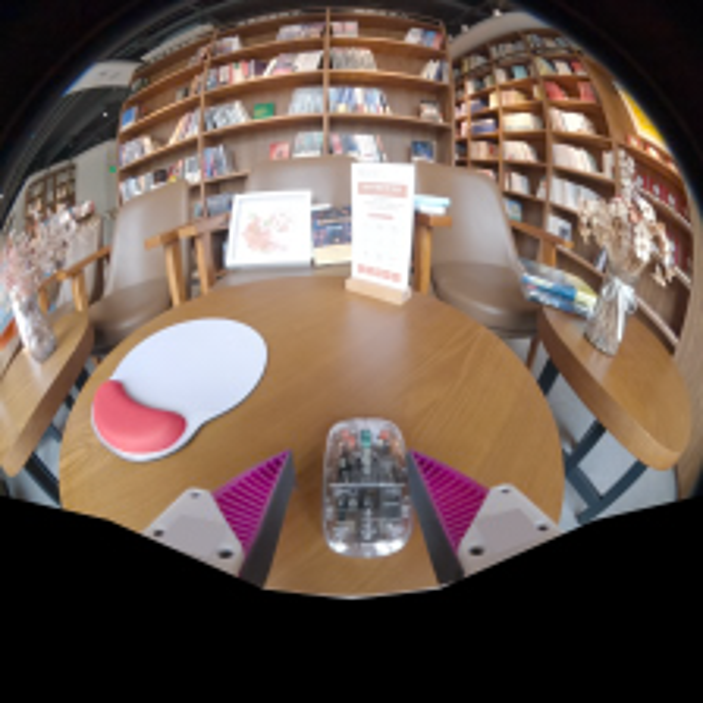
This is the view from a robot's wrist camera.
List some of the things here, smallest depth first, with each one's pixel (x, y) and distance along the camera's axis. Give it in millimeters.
white mouse pad: [180, 378], 277 mm
white menu sign: [381, 193], 361 mm
book: [569, 287], 449 mm
brown leather chair: [139, 290], 803 mm
white picture frame: [265, 227], 873 mm
book: [331, 227], 887 mm
brown leather chair: [327, 180], 909 mm
brown leather chair: [475, 265], 965 mm
book: [418, 149], 1565 mm
book: [280, 152], 1628 mm

